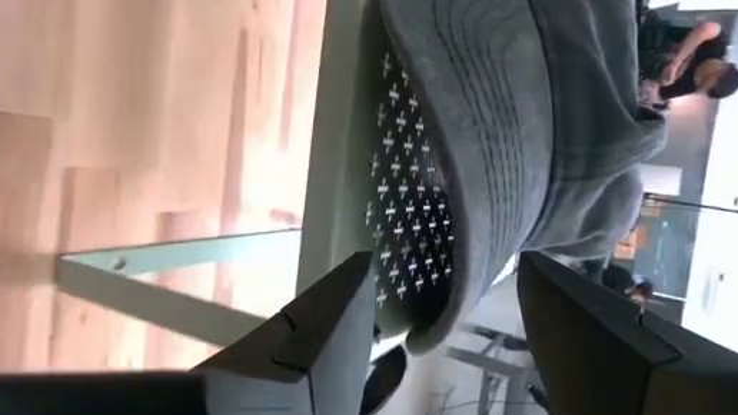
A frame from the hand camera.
The camera is separated from the spot at column 182, row 169 by 27.2 cm.
The vector from the spot at column 92, row 82 to the spot at column 130, row 150 has a length of 3.7 cm.
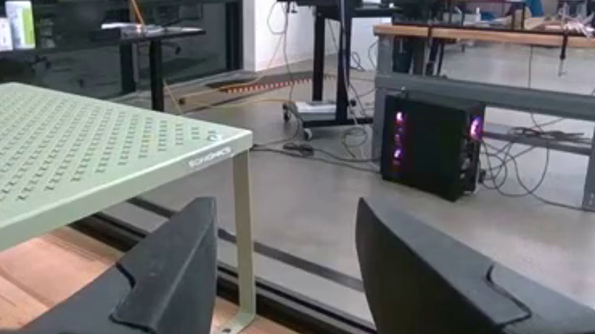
The camera is separated from the spot at column 213, row 138 by 34.6 cm.
The vector from the spot at column 229, row 121 to the spot at column 145, row 203 has a length of 149.7 cm.
